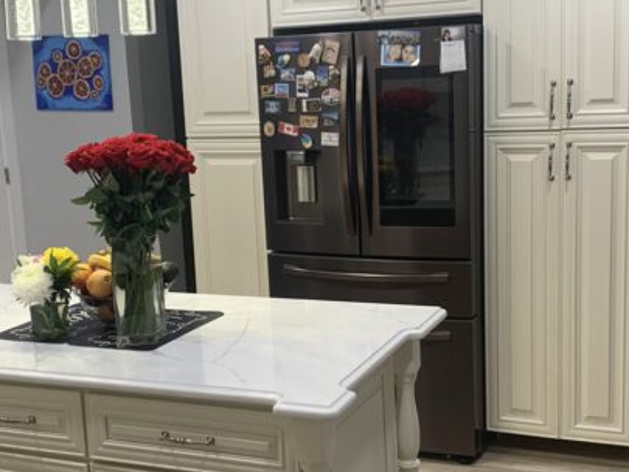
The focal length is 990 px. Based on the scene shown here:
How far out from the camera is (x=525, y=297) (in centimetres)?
396

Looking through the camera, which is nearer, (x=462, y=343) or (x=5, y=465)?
(x=5, y=465)

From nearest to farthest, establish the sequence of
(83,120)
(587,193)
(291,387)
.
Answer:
(291,387) → (587,193) → (83,120)

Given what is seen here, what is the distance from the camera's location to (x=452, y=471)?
395 centimetres

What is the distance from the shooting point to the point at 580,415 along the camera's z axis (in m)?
3.95

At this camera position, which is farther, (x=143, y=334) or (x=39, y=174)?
(x=39, y=174)

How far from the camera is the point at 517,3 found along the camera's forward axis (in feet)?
12.5

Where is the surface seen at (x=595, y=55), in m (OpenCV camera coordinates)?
(1.04, -0.67, 3.71)

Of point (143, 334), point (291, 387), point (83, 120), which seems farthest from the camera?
point (83, 120)

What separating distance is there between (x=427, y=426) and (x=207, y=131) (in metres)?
1.57

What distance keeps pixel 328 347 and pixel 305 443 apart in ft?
1.37

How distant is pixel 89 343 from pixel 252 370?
1.82 feet

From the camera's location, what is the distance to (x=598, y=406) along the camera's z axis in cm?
391

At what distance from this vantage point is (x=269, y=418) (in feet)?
7.40

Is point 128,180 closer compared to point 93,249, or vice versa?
point 128,180

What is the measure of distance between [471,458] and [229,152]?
164 cm

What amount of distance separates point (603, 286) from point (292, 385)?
1978 mm

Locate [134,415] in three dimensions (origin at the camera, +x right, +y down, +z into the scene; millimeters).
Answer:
(-438, 436, 2392)

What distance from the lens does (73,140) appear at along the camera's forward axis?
5343 millimetres

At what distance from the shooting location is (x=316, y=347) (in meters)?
2.55

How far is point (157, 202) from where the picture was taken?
257 centimetres

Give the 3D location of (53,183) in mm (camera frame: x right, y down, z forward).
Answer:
(-1444, -287, 5471)

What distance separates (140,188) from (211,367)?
499 millimetres
